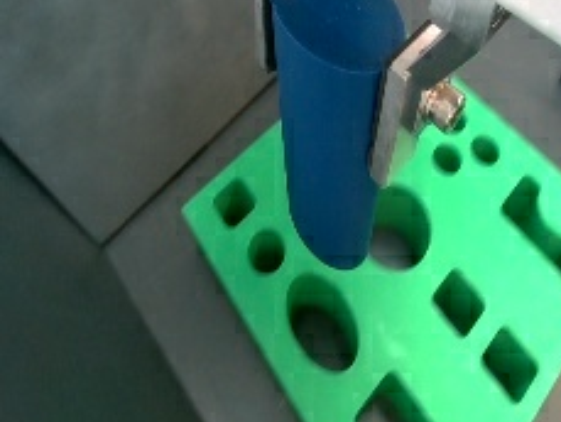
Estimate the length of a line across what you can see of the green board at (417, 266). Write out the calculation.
True span ≈ 22.9 cm
Opposite edges: (290, 394), (534, 150)
Apparent span = √((534 − 290)² + (394 − 150)²) = 345 px
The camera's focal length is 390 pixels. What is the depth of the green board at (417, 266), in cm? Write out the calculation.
Distance from the camera = focal length × true span ÷ apparent span = 390 × 22.9 ÷ 345 = 25.9 cm
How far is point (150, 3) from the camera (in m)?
0.332
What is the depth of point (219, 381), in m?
0.280
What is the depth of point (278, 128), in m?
0.314
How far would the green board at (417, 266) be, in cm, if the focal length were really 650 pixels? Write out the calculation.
Distance from the camera = focal length × true span ÷ apparent span = 650 × 22.9 ÷ 345 = 43.1 cm
